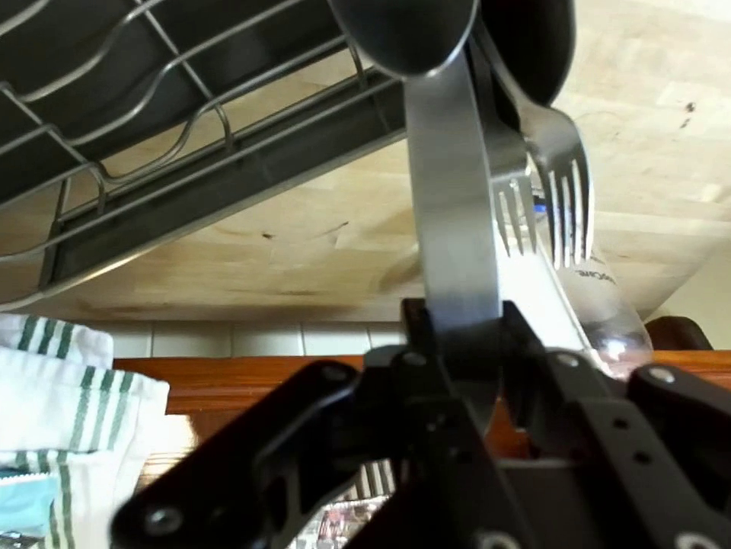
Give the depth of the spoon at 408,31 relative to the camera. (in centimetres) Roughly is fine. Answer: About 13 cm.
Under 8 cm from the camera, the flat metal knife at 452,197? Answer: No.
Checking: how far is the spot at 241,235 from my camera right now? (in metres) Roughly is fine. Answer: About 0.48 m.
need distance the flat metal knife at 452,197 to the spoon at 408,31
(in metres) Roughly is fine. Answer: About 0.04 m.
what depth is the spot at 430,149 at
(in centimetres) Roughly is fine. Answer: About 15 cm.
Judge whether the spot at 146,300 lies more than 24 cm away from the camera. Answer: Yes.
